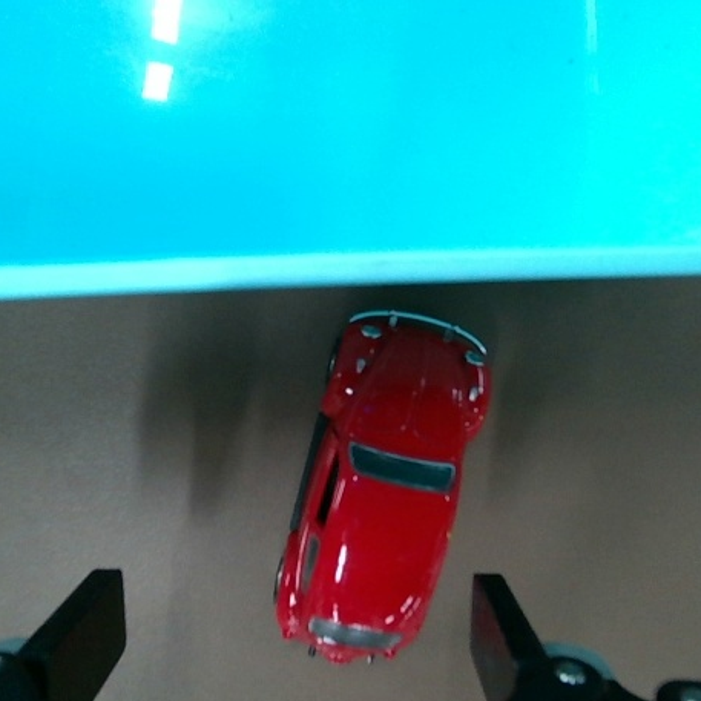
Find the depth of the toy seen at x=405, y=402. Measure in cm. Return JSON.
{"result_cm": 16.9}
How much lateral travel brings the tool tip in line with the toy seen at x=405, y=402? Measure in cm. Return JSON. Count right as positive.
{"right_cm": 2.9}
